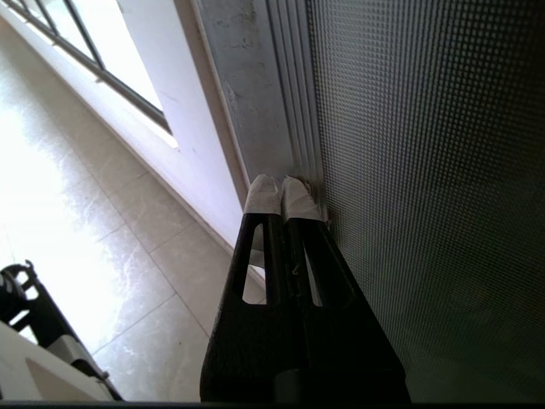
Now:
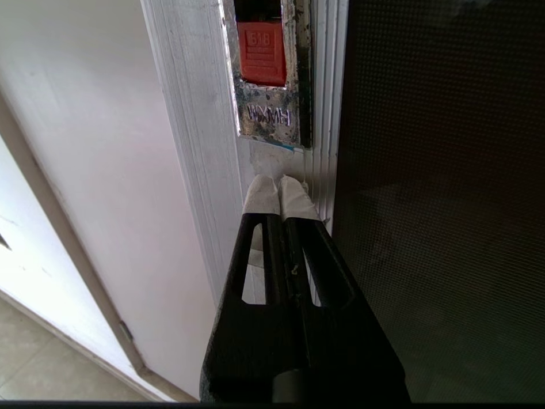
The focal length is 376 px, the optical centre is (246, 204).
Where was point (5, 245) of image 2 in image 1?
[168, 130]
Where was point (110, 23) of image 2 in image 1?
out of view
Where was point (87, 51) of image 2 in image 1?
out of view
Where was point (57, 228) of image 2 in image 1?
[210, 102]
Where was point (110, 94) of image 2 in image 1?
out of view
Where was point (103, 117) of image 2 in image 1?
out of view
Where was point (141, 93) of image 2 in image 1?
out of view
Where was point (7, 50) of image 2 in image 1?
out of view
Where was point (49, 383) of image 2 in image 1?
[187, 257]
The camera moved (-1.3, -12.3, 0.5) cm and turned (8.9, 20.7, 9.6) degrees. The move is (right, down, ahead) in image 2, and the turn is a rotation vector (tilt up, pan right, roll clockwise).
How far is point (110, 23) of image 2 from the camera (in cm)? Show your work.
Match in image 1: out of view, so can't triangulate
Depth ≈ 41.5 cm
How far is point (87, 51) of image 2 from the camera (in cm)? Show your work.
Match in image 1: out of view, so can't triangulate
Depth ≈ 46.7 cm
